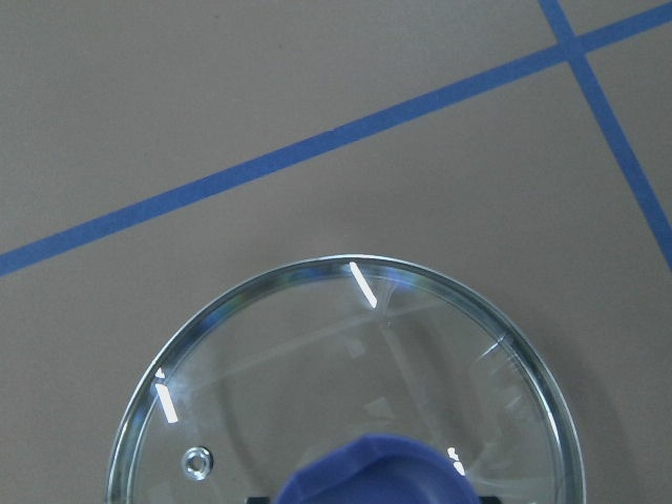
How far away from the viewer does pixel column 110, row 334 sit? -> around 23.0 cm
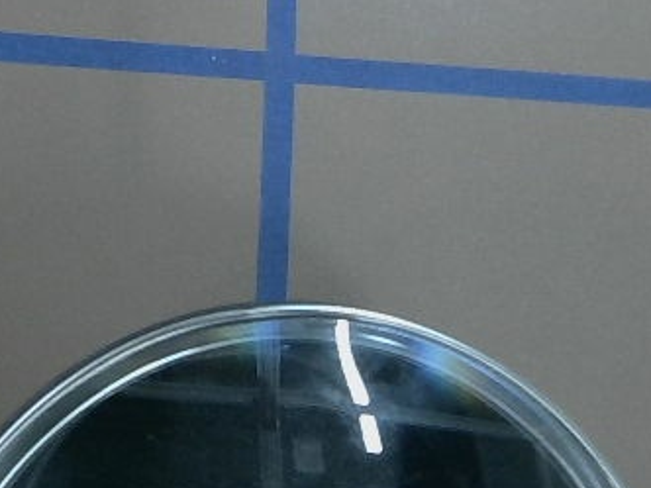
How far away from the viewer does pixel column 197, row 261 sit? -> around 28.9 cm
